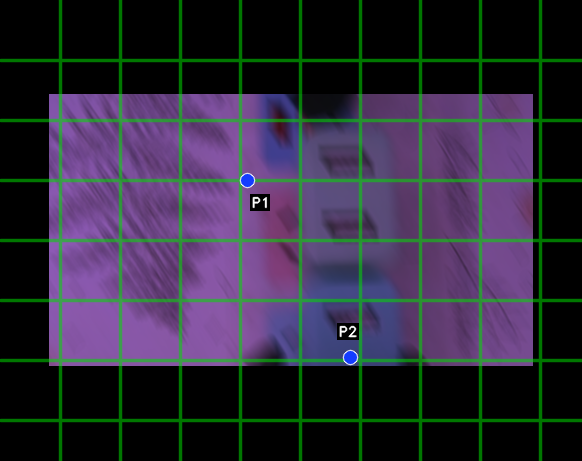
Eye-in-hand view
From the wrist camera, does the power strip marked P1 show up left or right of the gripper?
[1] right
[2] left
2
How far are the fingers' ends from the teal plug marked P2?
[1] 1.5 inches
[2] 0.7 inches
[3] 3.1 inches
2
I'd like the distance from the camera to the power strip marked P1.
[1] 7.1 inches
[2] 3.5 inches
1
